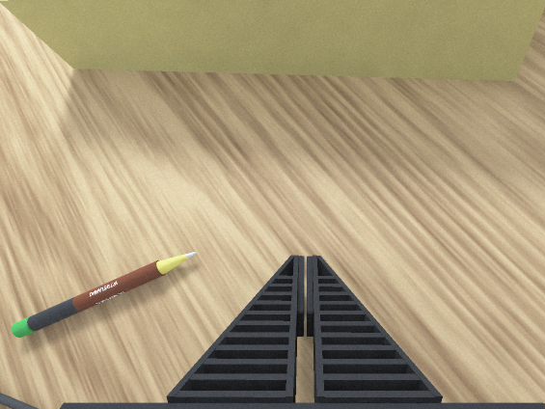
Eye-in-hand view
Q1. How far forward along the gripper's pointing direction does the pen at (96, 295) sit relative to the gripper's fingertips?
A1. 1.0 cm.

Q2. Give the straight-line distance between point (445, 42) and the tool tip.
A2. 11.2 cm.

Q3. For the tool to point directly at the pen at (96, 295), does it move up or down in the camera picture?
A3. Down.

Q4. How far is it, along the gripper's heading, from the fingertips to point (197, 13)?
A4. 7.6 cm.

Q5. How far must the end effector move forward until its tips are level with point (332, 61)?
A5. 7.5 cm.

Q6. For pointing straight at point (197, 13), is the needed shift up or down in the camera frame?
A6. Up.

